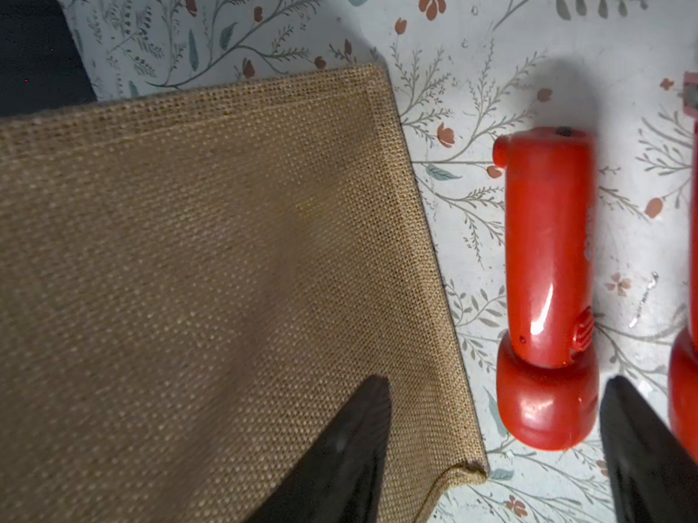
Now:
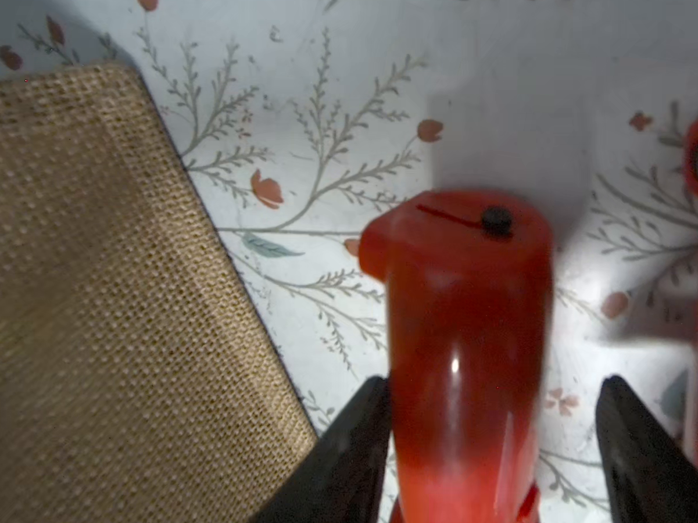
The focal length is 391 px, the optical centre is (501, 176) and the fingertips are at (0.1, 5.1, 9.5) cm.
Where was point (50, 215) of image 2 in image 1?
[342, 139]
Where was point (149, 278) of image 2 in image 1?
[376, 185]
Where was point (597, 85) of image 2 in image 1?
[641, 64]
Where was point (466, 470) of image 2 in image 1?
[549, 275]
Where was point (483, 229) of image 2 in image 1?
[557, 133]
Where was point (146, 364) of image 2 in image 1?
[369, 235]
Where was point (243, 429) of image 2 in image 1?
[409, 298]
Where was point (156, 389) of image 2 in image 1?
[372, 251]
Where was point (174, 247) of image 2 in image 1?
[388, 170]
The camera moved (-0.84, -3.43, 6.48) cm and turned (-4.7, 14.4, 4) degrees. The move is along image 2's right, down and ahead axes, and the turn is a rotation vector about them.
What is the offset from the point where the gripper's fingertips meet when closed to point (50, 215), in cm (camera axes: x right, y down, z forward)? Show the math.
In image 1: (342, 139)
Lens distortion: small
Without the rotation = (342, 139) rotated by (4.7, -14.4, -4) degrees = (205, 115)
Parallax in x = 205 − 50 = 155 px
Pixels from centre = 205 − 501 = -296 px
Depth = (focal length × move right − pixels from centre × move ahead) / parallax = (391 × (-0.84) − (-296) × 6.48) / 155 = (-328.44 − (-1918.08)) / 155 = 1589.64 / 155 = 10.3 cm
Right of the camera = (x − centre x) × depth / focal length = (50 − 501) × 10.3 / 391 = -11.9 cm
Down from the camera = (y − centre y) × depth / focal length = (215 − 176) × 10.3 / 391 = 1.0 cm
From the fingertips = (right, down, depth) − fingertips = (-11.9, 1.0, 10.3) − (0.1, 5.1, 9.5) = (-12.0, -4.1, 0.8) cm
Between the fingers? no
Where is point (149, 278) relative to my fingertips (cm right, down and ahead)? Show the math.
In image 1: (376, 185)
Lens distortion: small
Without the rotation = (376, 185) rotated by (4.7, -14.4, -4) degrees = (255, 165)
Parallax in y = 165 − 278 = -113 px
Pixels from centre = 165 − 176 = -11 px
Depth = (focal length × move down − pixels from centre × move ahead) / parallax = (391 × (-3.43) − (-11) × 6.48) / (-113) = (-1341.13 − (-71.28)) / (-113) = -1269.85 / (-113) = 11.2 cm
Right of the camera ≈ -10.1 cm
Down from the camera ≈ 2.7 cm
From the fingertips = (right, down, depth) − fingertips = (-10.1, 2.7, 11.2) − (0.1, 5.1, 9.5) = (-10.2, -2.4, 1.7) cm
Between the fingers? no
